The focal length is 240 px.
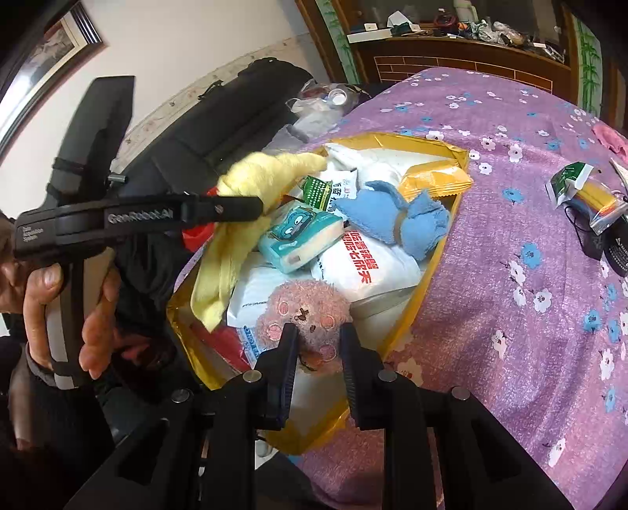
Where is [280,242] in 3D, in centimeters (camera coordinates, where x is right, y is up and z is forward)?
(-2.6, 1.9, 16.9)

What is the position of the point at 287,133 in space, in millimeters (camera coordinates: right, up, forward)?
(-118, 536, 842)

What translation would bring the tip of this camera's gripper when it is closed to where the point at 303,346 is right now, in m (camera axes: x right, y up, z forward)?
(-0.008, -0.002, -0.012)

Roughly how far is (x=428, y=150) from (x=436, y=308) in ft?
0.548

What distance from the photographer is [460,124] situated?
278mm

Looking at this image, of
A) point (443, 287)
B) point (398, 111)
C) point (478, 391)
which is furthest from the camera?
point (398, 111)

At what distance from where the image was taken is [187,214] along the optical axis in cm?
10.2

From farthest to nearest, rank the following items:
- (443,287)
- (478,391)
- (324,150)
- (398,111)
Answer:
(398,111)
(324,150)
(443,287)
(478,391)

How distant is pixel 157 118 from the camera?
32.56 inches

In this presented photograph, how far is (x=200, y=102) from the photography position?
879 millimetres

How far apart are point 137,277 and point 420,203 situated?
48.7 cm

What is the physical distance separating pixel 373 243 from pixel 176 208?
4.98 inches

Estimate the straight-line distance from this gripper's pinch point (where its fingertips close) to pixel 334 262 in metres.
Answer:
0.054

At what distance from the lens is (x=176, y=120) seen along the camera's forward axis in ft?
2.885

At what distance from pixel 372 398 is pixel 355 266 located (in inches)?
3.77

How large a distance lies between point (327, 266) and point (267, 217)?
0.229ft

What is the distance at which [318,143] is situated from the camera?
0.323m

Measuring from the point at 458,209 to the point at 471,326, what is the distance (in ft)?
0.392

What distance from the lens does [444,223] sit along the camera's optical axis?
0.449 ft

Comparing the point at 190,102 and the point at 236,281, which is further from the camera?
the point at 190,102

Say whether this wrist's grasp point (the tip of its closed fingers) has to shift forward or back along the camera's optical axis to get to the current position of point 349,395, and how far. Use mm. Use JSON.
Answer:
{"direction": "back", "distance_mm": 51}

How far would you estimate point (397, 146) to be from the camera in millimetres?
239

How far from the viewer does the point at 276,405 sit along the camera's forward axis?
0.068 m

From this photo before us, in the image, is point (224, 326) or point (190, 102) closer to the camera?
point (224, 326)

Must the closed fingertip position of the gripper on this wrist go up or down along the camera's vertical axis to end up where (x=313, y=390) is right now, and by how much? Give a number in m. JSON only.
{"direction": "down", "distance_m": 0.043}

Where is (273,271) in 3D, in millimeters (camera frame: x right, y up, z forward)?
(-32, -1, 171)

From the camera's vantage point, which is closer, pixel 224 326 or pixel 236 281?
pixel 236 281
